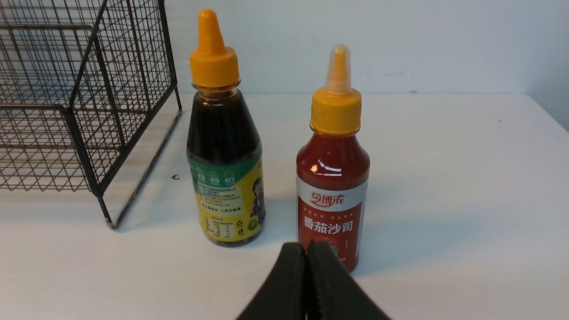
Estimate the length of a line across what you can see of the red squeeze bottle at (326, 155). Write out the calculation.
True size ≈ 4.8 cm
Opposite edges: (298, 152), (369, 162)
Size in the image = sqrt((369 - 298)^2 + (162 - 152)^2) = 72 px
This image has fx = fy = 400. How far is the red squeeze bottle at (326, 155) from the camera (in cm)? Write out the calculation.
Depth = focal length * true size / size in the image = 400 * 4.8 / 72 = 26.7 cm
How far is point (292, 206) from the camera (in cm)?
38.8
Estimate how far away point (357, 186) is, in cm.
26.3
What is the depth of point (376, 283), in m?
0.312
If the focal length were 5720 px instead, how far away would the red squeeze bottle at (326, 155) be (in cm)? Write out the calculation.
Depth = focal length * true size / size in the image = 5720 * 4.8 / 72 = 381.3 cm
